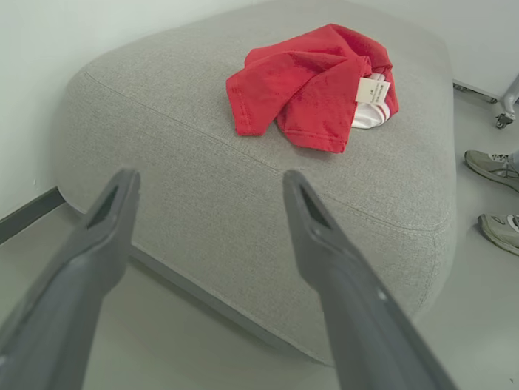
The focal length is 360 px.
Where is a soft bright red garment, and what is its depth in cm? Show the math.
Location: (292, 88)
Edges: (294, 37), (331, 152)
Size in the image = √((331 - 294)² + (152 - 37)²) = 121 px
Actual size ≈ 13.6 cm
Distance from the camera = focal length × actual size / size in the image = 360 × 13.6 / 121 = 40.5 cm
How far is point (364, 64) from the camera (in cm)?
39.1
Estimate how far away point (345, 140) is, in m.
0.394
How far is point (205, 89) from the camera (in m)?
0.469
